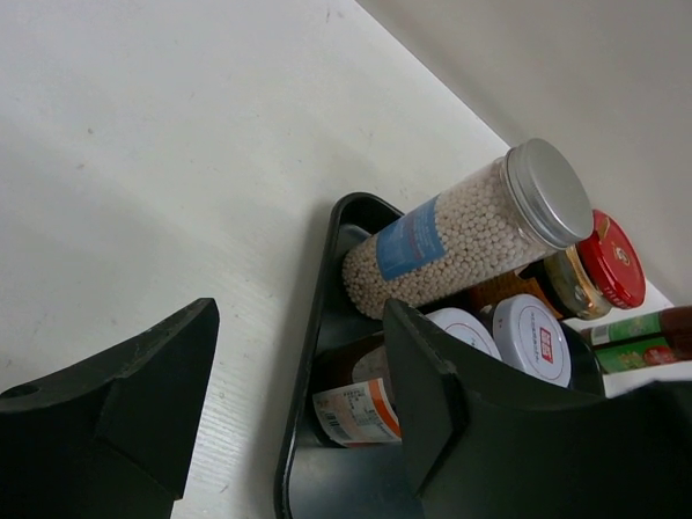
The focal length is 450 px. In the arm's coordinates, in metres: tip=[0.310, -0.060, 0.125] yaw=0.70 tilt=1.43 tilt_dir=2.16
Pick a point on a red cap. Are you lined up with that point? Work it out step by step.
Red cap: pixel (608, 255)
Where the gripper would land, going straight down: (172, 379)
Error right in the image ≈ 0.200 m
Error up in the image ≈ 0.073 m
Image right, in the arm's axes = (cos(yaw), sin(yaw)) = (cos(0.70), sin(0.70)) = (0.765, 0.644)
Image up, in the arm's axes = (-sin(yaw), cos(yaw)) = (-0.644, 0.765)
Move = error right · image right + error up · image up = 0.200 · (0.765, 0.644) + 0.073 · (-0.644, 0.765) = (0.106, 0.185) m
Target = tip + move = (0.310, -0.060) + (0.106, 0.185) = (0.416, 0.125) m
Length of the move = √(0.106² + 0.185²) = 0.213 m
Lined up (within 0.02 m)? 0.213 ≥ 0.02, so no
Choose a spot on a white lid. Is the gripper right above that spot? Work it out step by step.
White lid: pixel (528, 334)
Where the gripper would land, going straight down: (172, 379)
Error right in the image ≈ 0.169 m
Error up in the image ≈ 0.030 m
Image right, in the arm's axes = (cos(yaw), sin(yaw)) = (cos(0.70), sin(0.70)) = (0.765, 0.644)
Image up, in the arm's axes = (-sin(yaw), cos(yaw)) = (-0.644, 0.765)
Move = error right · image right + error up · image up = 0.169 · (0.765, 0.644) + 0.030 · (-0.644, 0.765) = (0.110, 0.132) m
Target = tip + move = (0.310, -0.060) + (0.110, 0.132) = (0.420, 0.072) m
Length of the move = √(0.110² + 0.132²) = 0.172 m
Lined up (within 0.02 m)? 0.172 ≥ 0.02, so no
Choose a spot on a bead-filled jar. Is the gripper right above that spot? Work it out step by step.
Bead-filled jar: pixel (523, 209)
Where the gripper would land, going straight down: (172, 379)
Error right in the image ≈ 0.107 m
Error up in the image ≈ 0.067 m
Image right, in the arm's axes = (cos(yaw), sin(yaw)) = (cos(0.70), sin(0.70)) = (0.765, 0.644)
Image up, in the arm's axes = (-sin(yaw), cos(yaw)) = (-0.644, 0.765)
Move = error right · image right + error up · image up = 0.107 · (0.765, 0.644) + 0.067 · (-0.644, 0.765) = (0.039, 0.120) m
Target = tip + move = (0.310, -0.060) + (0.039, 0.120) = (0.349, 0.060) m
Length of the move = √(0.039² + 0.120²) = 0.126 m
Lined up (within 0.02 m)? 0.126 ≥ 0.02, so no
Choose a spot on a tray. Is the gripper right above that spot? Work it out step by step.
Tray: pixel (330, 487)
Where the gripper would land, going straight down: (172, 379)
Error right in the image ≈ 0.100 m
Error up in the image ≈ -0.048 m
Image right, in the arm's axes = (cos(yaw), sin(yaw)) = (cos(0.70), sin(0.70)) = (0.765, 0.644)
Image up, in the arm's axes = (-sin(yaw), cos(yaw)) = (-0.644, 0.765)
Move = error right · image right + error up · image up = 0.100 · (0.765, 0.644) + (-0.048) · (-0.644, 0.765) = (0.107, 0.028) m
Target = tip + move = (0.310, -0.060) + (0.107, 0.028) = (0.417, -0.032) m
Length of the move = √(0.107² + 0.028²) = 0.111 m
Lined up (within 0.02 m)? 0.111 ≥ 0.02, so no
